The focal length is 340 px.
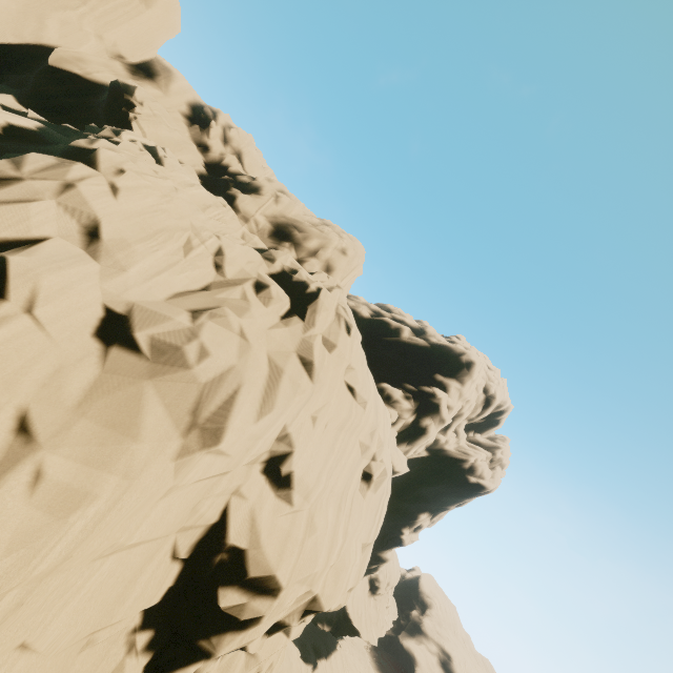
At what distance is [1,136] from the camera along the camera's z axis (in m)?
10.9

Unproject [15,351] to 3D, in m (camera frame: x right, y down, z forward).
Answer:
(-6.70, 0.32, 7.02)

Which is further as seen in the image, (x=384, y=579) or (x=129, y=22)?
(x=384, y=579)

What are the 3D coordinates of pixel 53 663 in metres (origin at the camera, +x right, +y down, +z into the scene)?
(-5.61, 6.46, 6.66)

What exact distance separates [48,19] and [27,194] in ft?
68.0

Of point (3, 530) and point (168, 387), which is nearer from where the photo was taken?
point (3, 530)

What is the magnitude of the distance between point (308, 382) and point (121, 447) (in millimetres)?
5689

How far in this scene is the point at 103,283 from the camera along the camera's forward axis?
9344mm

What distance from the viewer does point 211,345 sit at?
383 inches

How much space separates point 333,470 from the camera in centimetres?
1288

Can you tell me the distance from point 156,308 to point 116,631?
25.9 feet

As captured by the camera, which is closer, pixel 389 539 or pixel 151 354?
pixel 151 354

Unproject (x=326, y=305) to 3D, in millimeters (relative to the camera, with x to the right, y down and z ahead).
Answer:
(-458, -1423, 15438)

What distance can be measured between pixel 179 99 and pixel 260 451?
2937cm

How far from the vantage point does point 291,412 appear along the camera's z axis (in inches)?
413

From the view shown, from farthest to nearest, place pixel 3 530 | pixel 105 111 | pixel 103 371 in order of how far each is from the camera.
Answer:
pixel 105 111, pixel 103 371, pixel 3 530

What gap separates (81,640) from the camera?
23.5ft

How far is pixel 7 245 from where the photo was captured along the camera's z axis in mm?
8453

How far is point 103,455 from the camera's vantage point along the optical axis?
261 inches

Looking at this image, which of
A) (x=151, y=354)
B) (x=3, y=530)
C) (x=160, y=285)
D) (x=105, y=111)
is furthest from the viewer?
(x=105, y=111)

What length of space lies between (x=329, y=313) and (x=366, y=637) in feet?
153

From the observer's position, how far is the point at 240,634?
377 inches

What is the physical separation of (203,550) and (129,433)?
15.1 ft
